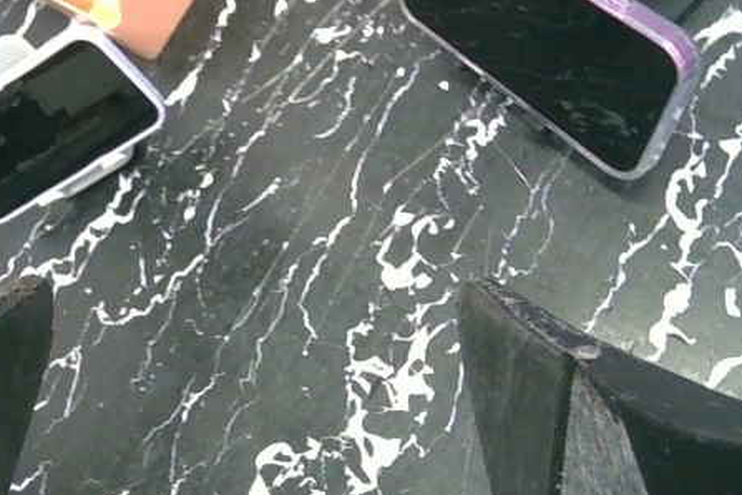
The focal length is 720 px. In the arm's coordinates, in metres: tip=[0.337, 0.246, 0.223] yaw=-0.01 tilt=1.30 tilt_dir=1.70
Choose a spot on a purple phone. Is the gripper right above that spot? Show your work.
Purple phone: at (590, 58)
Where the gripper would land: (482, 403)
Gap right in the picture ≈ 0.072 m
Gap up in the picture ≈ 0.117 m
Picture right, in the arm's axes = (cos(yaw), sin(yaw)) = (cos(-0.01), sin(-0.01)) = (1.000, -0.010)
Picture up, in the arm's axes = (-sin(yaw), cos(yaw)) = (0.010, 1.000)
Move = gap right * picture right + gap up * picture up = 0.072 * (1.000, -0.010) + 0.117 * (0.010, 1.000) = (0.073, 0.116) m
Goal = tip + move = (0.337, 0.246) + (0.073, 0.116) = (0.410, 0.362) m
Distance to move = sqrt(0.073^2 + 0.116^2) = 0.137 m
Lined up (within 0.02 m)? 0.137 >= 0.02, so no
